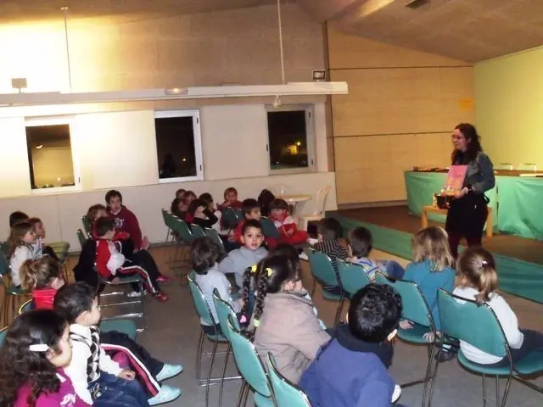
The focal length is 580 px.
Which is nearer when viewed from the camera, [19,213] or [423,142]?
[19,213]

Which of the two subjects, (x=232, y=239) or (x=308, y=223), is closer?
(x=232, y=239)

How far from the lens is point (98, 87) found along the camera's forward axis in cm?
914

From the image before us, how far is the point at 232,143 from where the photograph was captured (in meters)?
9.80

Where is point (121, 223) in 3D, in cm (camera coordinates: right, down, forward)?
(-169, 22, 654)

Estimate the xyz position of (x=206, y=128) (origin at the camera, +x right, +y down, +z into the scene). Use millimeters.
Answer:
(-1082, -1252, 9672)

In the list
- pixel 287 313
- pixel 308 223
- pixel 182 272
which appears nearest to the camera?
pixel 287 313

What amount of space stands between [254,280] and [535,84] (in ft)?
26.5

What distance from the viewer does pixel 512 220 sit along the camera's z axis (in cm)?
680

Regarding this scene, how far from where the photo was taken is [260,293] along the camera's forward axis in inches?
106

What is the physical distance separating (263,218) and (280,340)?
132 inches

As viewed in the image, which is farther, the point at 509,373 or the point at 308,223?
the point at 308,223

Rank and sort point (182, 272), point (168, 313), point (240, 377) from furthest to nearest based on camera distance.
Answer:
point (182, 272), point (168, 313), point (240, 377)

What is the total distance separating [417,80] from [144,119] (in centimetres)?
502

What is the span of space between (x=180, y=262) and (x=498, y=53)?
259 inches

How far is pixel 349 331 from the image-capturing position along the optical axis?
185 centimetres

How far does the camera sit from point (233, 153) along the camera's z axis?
32.2ft

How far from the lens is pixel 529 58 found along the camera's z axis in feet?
31.1

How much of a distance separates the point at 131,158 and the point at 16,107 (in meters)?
1.86

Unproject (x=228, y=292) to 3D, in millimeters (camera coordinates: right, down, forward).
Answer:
(-269, 562, 3639)

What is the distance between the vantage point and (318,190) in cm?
996

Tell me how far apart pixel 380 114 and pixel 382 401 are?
9322mm

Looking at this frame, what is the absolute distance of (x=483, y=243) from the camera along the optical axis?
6570 mm
